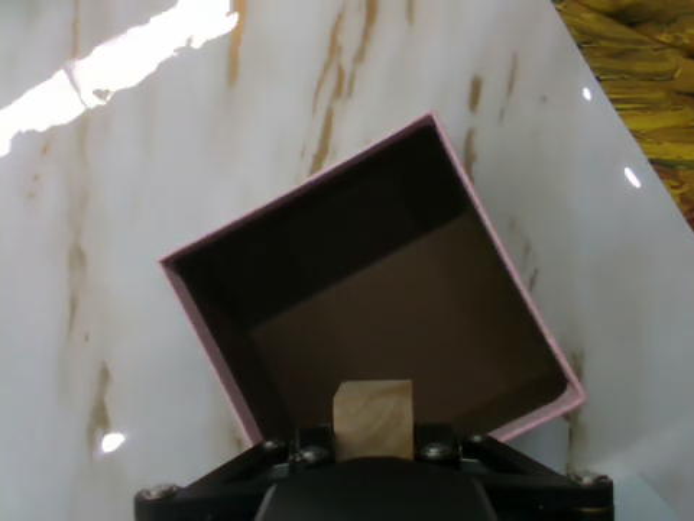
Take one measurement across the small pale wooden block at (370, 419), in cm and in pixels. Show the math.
True size ≈ 1.7 cm
Endpoints: (335, 421), (413, 418)
Size in pixels = √((413 − 335)² + (421 − 418)²) = 78 px
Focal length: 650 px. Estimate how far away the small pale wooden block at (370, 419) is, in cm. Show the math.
Depth = focal length × true size / size in pixels = 650 × 1.7 / 78 = 14.2 cm
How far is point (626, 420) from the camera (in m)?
0.35
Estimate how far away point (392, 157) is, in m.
0.34
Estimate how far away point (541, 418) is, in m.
0.29
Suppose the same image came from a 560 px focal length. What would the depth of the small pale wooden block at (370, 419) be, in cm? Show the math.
Depth = focal length × true size / size in pixels = 560 × 1.7 / 78 = 12.2 cm
